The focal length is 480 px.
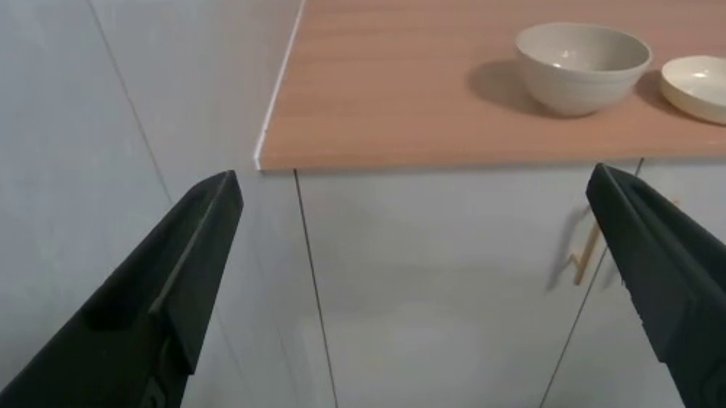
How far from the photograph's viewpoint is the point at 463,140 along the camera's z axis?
1.563 ft

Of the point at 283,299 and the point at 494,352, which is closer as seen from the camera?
the point at 283,299

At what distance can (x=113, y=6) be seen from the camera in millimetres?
209

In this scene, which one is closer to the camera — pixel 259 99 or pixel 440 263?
pixel 259 99

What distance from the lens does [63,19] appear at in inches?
6.95

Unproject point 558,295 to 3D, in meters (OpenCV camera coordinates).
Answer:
(0.283, 0.132, 0.667)

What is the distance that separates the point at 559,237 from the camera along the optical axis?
1.910 feet

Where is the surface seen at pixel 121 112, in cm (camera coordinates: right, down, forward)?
(-10.9, -4.1, 21.6)

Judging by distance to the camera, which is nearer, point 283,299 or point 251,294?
point 251,294

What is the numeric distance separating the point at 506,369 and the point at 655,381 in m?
0.29

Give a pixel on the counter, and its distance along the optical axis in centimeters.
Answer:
(384,68), 62.6 centimeters

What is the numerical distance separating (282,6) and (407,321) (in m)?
0.48

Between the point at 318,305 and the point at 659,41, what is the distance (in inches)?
25.82

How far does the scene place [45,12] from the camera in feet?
0.55

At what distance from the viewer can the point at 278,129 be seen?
49.4 cm

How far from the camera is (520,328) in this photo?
723 mm

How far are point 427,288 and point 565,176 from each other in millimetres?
246

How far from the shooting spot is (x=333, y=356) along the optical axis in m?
0.77

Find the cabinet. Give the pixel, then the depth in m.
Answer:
(426, 286), 0.650 m
